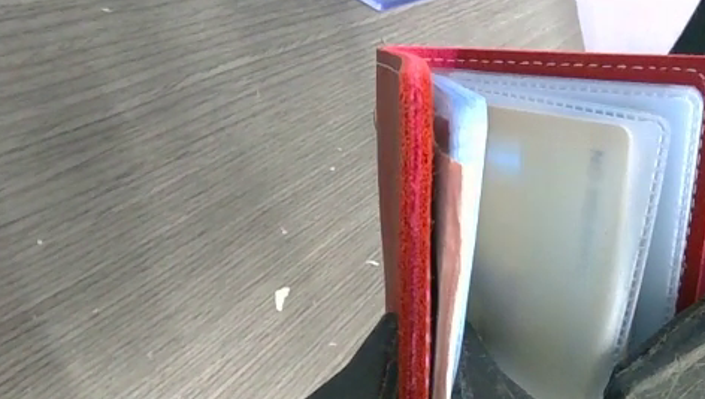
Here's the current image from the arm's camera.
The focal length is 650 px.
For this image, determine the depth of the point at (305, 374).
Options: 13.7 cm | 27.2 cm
27.2 cm

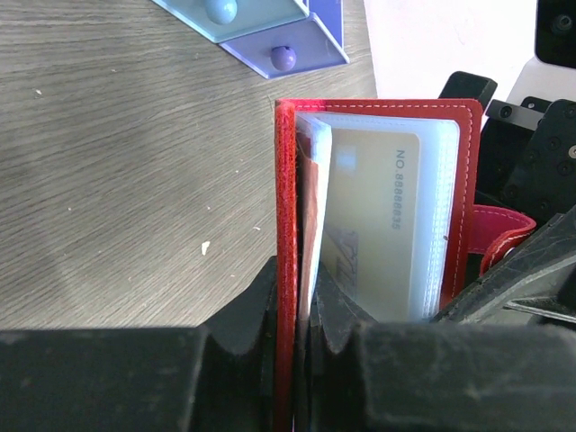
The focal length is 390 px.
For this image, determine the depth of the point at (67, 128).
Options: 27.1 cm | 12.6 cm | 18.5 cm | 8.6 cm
18.5 cm

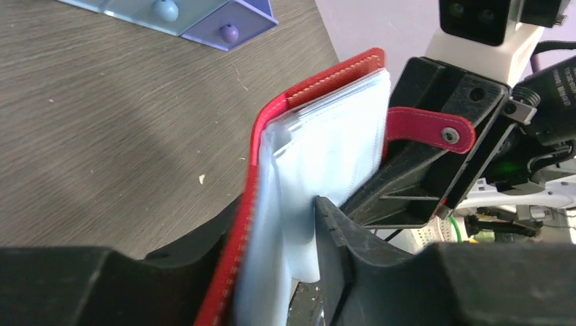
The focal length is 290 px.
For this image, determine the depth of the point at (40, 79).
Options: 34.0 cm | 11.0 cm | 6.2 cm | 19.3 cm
19.3 cm

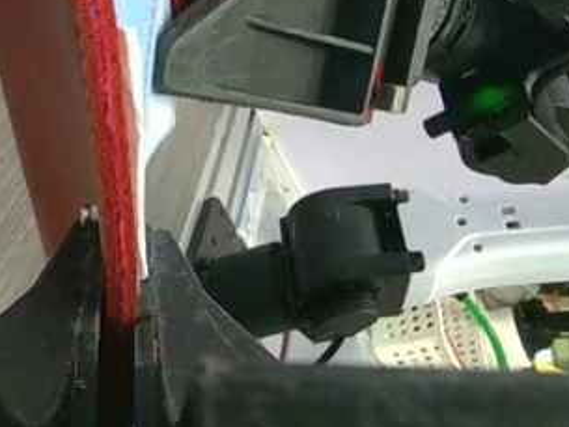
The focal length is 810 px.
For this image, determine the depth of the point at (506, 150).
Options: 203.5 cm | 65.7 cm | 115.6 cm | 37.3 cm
37.3 cm

